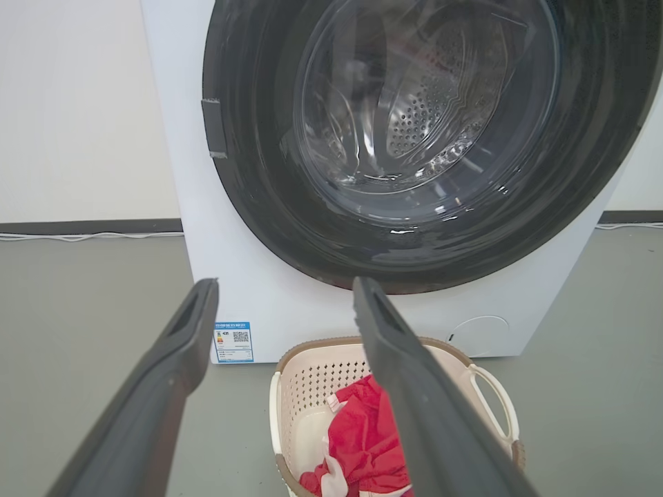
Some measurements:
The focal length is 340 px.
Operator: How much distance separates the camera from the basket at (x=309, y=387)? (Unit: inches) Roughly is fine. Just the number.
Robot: 21
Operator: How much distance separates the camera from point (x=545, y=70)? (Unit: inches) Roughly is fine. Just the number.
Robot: 15
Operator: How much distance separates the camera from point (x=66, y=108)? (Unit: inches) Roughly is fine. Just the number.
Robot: 32
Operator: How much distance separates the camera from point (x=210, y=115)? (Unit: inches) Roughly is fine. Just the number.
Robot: 13
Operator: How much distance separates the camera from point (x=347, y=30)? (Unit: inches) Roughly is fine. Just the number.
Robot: 14
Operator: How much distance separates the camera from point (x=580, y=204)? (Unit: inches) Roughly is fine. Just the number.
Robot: 18
